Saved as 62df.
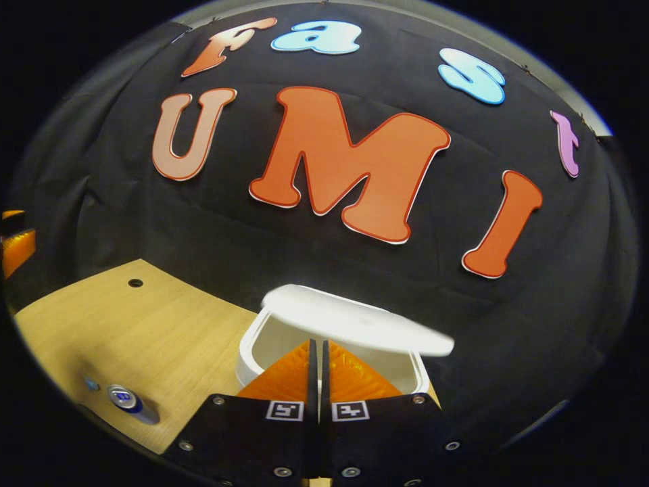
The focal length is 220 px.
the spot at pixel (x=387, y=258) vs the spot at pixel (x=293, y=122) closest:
the spot at pixel (x=293, y=122)
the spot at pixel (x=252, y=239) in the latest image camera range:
493 mm
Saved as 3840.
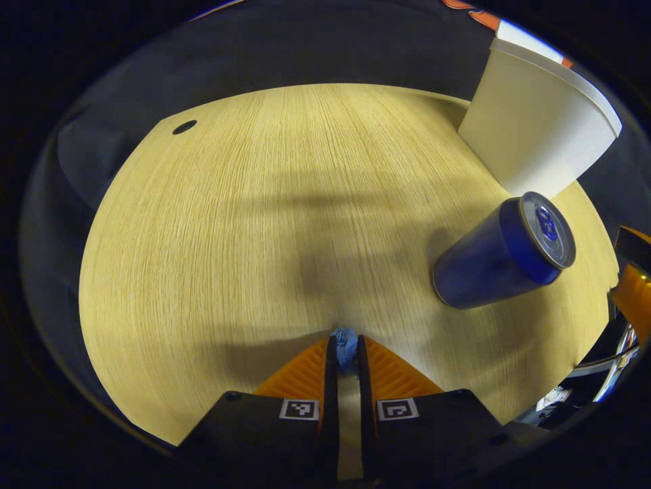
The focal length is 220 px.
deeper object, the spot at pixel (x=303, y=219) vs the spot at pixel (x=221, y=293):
the spot at pixel (x=303, y=219)
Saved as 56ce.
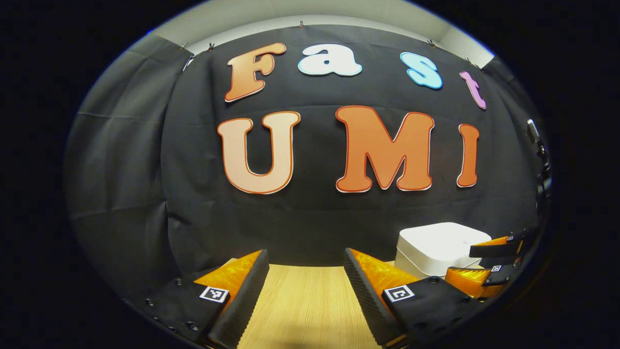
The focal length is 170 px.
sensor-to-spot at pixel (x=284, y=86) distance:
494 mm
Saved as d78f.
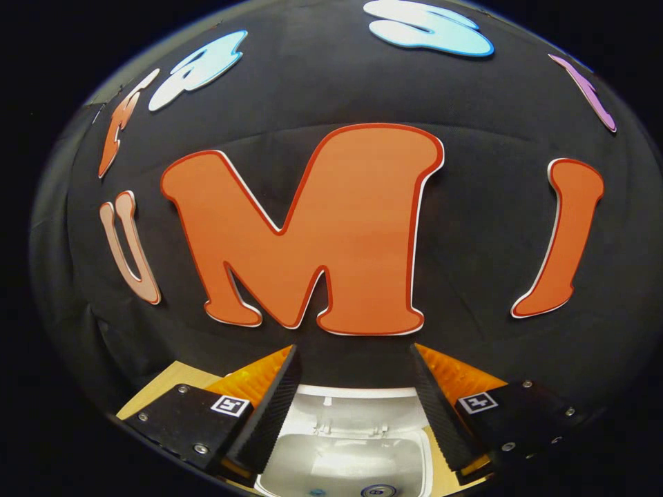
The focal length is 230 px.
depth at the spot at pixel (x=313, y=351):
303 mm
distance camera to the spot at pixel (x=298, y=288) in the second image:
160 mm
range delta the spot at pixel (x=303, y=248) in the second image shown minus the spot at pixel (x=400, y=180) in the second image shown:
-35 mm
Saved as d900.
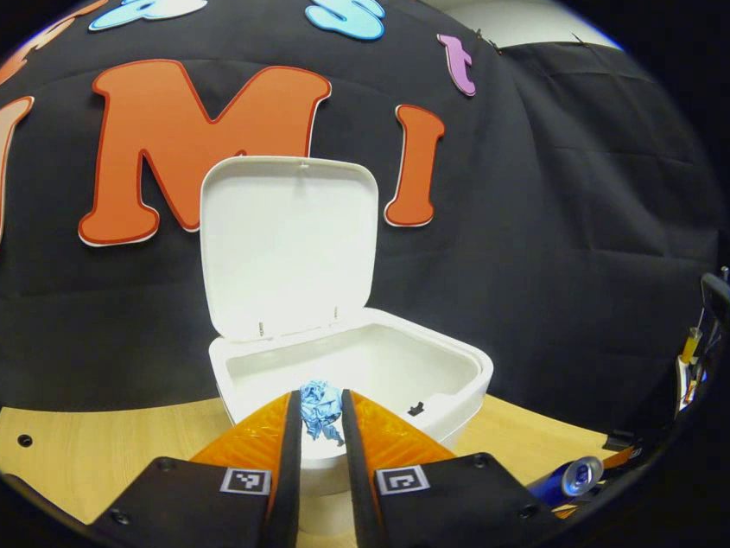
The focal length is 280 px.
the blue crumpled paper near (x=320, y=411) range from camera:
130 mm
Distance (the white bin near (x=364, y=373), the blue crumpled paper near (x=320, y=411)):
235 mm
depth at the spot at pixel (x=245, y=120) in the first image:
382 mm
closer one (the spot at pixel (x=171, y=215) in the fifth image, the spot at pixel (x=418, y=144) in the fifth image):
the spot at pixel (x=171, y=215) in the fifth image
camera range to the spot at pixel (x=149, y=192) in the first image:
501 mm
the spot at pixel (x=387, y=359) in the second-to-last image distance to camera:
293 mm
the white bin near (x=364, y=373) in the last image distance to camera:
353 mm
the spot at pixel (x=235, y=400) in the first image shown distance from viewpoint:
59 mm
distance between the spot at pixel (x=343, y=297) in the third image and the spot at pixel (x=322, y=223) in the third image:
316 mm
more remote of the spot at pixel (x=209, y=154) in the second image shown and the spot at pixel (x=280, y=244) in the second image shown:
the spot at pixel (x=209, y=154) in the second image shown
